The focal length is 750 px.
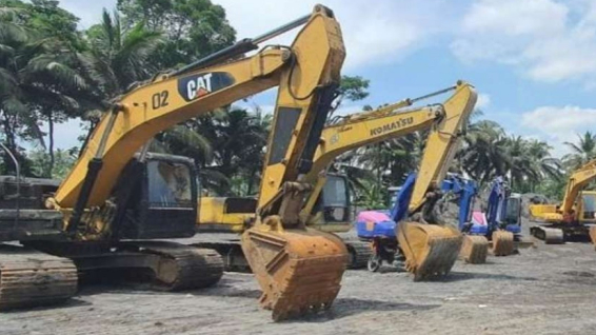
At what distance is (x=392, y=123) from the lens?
14.1 meters

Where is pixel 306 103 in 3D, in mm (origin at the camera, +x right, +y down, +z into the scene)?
(101, -719, 8458)

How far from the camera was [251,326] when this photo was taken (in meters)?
7.89

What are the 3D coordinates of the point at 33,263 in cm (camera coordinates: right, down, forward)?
(-320, 116, 913)

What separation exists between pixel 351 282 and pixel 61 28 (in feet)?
79.6

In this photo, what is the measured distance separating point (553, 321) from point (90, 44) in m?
25.1

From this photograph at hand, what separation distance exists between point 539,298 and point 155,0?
1183 inches

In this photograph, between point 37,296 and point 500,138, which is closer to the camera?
point 37,296

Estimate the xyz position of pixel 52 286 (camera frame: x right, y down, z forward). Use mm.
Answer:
(-2946, 1420, 9051)

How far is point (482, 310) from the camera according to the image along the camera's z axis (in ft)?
30.8

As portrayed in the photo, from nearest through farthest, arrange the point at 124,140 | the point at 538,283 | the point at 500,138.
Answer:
the point at 124,140 → the point at 538,283 → the point at 500,138

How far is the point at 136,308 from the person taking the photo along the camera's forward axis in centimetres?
927

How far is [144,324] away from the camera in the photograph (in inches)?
315

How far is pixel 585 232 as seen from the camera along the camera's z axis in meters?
29.7

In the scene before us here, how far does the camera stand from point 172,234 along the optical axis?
36.3 feet

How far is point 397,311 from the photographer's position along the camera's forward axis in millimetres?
9128

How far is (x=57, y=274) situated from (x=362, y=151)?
37062mm

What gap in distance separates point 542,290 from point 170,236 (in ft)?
19.6

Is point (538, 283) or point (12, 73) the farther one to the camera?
point (12, 73)

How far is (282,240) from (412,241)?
5.51 m

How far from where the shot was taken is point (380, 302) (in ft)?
32.5

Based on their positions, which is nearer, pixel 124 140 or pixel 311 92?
pixel 311 92

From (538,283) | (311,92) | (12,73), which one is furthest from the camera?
(12,73)
